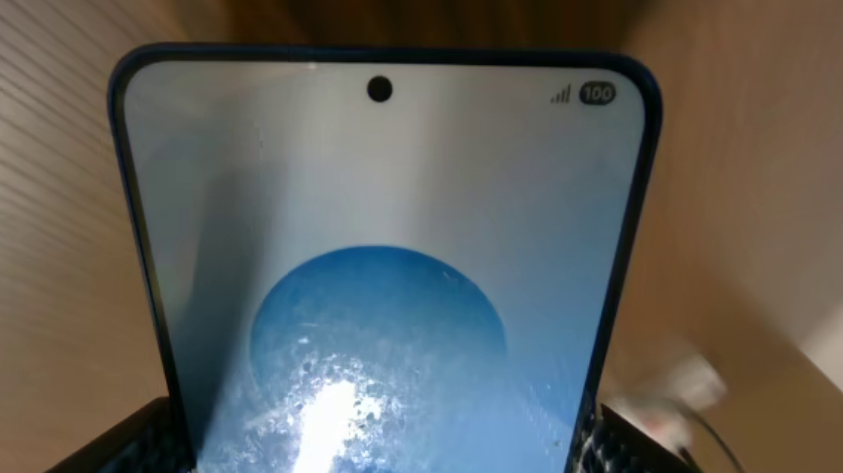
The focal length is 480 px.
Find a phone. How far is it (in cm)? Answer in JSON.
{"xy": [385, 194], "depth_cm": 6.8}
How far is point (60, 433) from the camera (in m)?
0.19
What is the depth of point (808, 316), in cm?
57.4
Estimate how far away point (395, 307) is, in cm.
7.5
